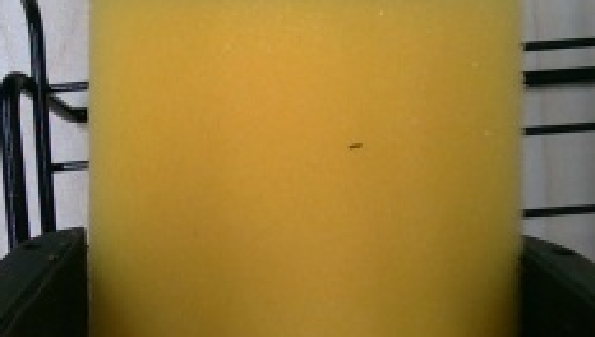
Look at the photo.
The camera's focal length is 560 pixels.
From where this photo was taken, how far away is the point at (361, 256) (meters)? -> 0.073 m
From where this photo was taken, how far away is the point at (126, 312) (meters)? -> 0.072 m
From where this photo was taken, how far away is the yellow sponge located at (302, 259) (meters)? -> 0.072 m
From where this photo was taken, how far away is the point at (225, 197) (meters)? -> 0.072 m
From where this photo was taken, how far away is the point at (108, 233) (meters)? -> 0.074 m
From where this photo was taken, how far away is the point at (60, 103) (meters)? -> 0.146 m
